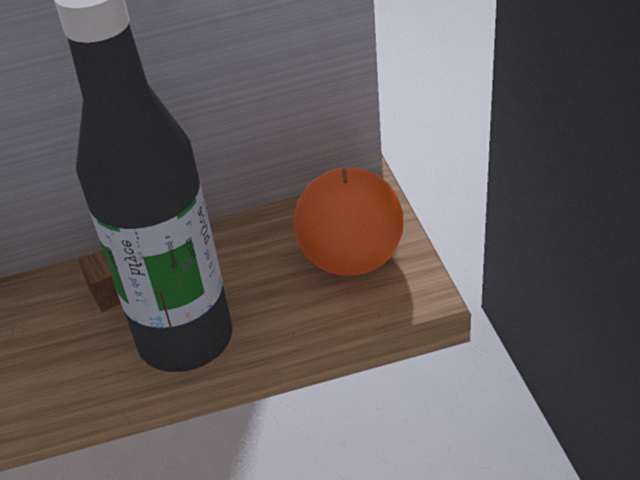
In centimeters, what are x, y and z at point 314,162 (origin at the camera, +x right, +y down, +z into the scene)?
(-0.4, -5.4, 63.6)

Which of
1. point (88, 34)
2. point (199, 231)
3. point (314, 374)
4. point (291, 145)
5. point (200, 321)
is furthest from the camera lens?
point (291, 145)

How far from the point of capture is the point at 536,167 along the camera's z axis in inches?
46.45

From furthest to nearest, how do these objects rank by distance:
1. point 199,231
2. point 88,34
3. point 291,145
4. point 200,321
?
point 291,145 → point 200,321 → point 199,231 → point 88,34

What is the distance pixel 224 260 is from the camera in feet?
1.994

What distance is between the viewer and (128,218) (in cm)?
45.8

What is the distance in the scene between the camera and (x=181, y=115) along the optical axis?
57.8cm

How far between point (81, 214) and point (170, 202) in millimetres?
164

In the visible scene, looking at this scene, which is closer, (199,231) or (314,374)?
(199,231)

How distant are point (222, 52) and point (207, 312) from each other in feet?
0.528

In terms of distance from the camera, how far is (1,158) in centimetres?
55.7

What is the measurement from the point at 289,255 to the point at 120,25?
0.768ft

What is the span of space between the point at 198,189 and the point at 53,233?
0.169 meters

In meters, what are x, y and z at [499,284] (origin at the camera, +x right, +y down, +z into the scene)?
(0.284, 0.070, 1.441)

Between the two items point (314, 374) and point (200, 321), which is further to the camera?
point (314, 374)

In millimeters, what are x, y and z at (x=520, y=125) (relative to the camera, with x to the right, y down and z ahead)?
(263, -150, 1197)

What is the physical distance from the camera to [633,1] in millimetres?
856

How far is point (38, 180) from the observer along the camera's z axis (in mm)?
575

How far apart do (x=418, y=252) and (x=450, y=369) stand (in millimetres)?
910

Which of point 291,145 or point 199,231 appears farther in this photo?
point 291,145

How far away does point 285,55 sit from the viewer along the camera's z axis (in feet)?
1.883

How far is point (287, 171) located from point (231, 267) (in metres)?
0.081

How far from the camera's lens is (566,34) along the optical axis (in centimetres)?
100.6
